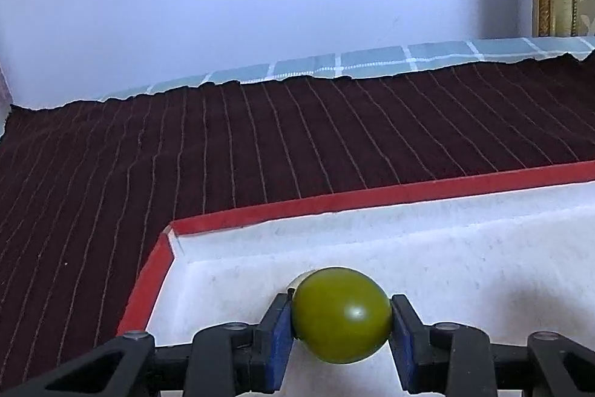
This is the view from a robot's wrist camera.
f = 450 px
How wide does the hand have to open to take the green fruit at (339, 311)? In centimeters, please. Approximately 3 centimeters.
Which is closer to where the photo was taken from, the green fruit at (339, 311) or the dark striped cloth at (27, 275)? That would be the green fruit.
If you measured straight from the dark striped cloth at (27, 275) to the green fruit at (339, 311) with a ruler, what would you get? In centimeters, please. The distance is about 29 centimeters.
